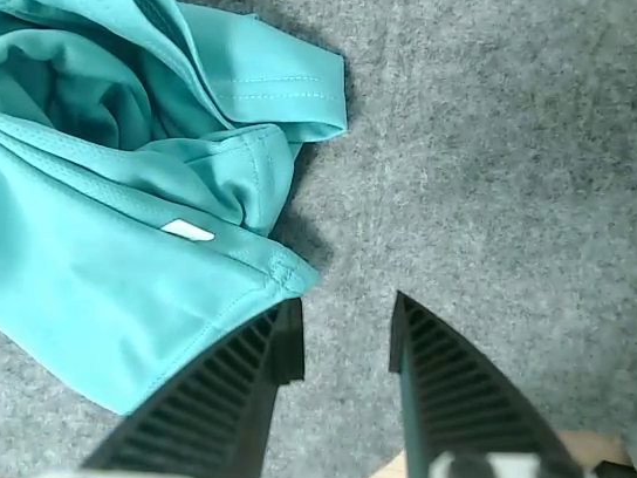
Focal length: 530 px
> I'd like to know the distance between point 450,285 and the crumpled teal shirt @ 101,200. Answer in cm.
Best guess: 13.9 centimetres.
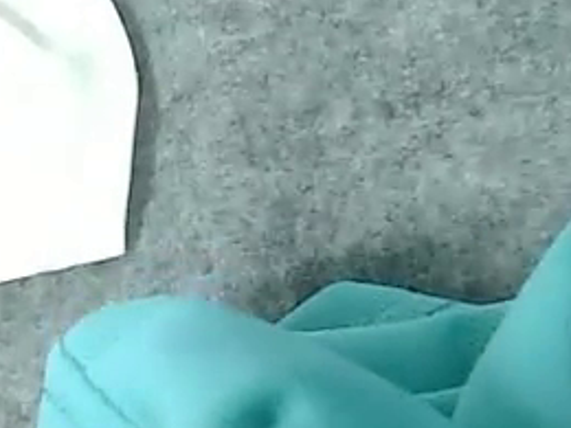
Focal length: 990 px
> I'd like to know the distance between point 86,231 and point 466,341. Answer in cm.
Best guess: 9.3 centimetres.
